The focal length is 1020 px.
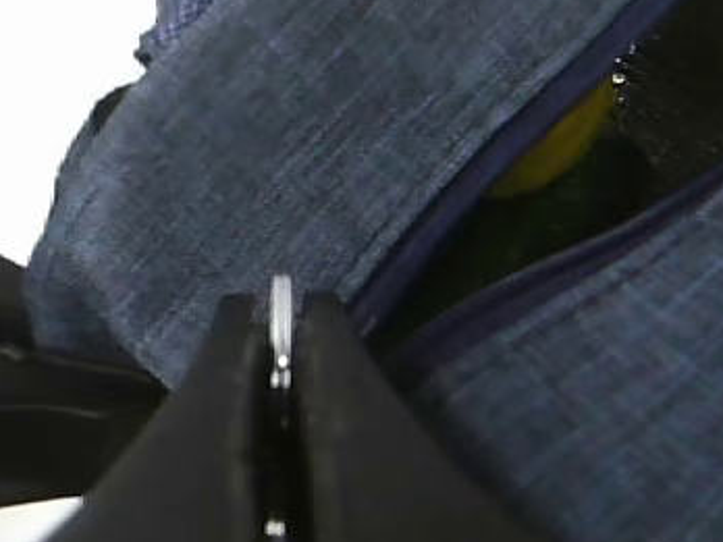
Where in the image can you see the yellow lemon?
[551,136]

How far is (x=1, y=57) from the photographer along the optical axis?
470 millimetres

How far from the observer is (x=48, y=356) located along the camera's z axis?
0.156m

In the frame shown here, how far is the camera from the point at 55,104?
0.447m

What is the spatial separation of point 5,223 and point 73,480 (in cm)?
28.9

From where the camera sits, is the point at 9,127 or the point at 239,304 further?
the point at 9,127

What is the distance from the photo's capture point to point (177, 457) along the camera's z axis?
0.084 metres

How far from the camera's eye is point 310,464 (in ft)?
0.285

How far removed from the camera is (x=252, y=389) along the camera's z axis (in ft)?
0.314

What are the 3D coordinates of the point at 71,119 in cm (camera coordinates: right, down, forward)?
(-12.8, -6.7, 44.1)

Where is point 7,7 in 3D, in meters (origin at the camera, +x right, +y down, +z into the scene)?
(-0.176, -0.130, 0.485)

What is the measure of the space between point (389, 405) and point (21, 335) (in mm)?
87

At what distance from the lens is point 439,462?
8.6 centimetres

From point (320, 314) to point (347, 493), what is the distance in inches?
1.29

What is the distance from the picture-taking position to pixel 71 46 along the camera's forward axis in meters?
0.461

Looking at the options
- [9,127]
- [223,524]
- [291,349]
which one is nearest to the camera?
[223,524]

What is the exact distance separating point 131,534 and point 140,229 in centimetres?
7.1

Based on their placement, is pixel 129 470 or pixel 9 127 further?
pixel 9 127
